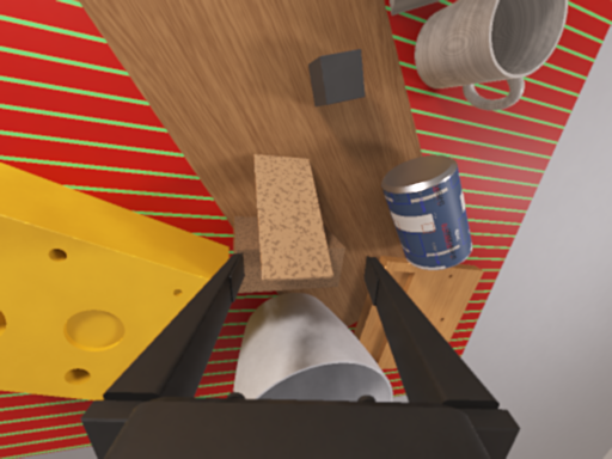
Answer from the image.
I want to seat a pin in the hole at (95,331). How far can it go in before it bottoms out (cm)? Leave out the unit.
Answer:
0.4
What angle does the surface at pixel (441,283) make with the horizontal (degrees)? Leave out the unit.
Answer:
0
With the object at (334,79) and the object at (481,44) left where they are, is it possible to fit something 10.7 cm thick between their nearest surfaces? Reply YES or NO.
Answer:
NO
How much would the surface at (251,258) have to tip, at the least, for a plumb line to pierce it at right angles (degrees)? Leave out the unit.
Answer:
0
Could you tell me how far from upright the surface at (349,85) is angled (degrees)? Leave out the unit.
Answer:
90
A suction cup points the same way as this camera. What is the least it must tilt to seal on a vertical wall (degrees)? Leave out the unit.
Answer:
63
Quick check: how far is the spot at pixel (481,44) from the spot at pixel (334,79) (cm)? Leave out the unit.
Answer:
11.2
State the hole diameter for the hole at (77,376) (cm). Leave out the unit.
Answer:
1.8
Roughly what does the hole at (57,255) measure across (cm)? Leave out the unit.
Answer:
1.0
